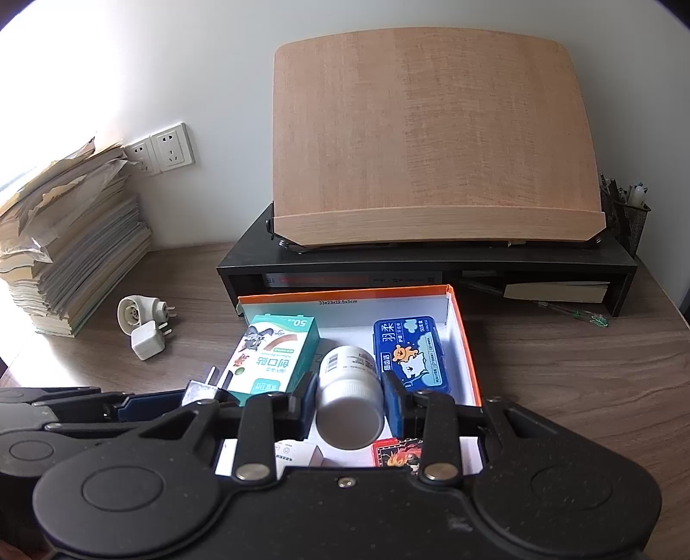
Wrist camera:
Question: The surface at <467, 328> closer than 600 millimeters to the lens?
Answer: Yes.

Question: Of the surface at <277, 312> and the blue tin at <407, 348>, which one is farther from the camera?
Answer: The surface at <277, 312>.

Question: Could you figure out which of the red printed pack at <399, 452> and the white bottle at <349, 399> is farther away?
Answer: The red printed pack.

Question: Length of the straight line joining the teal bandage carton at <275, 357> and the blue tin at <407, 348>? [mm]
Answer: 119 millimeters.

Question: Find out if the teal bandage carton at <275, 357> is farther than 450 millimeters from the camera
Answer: No.

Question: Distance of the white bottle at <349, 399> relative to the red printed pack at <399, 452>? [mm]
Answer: 130 millimeters.

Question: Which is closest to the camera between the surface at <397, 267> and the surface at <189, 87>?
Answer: The surface at <397, 267>.

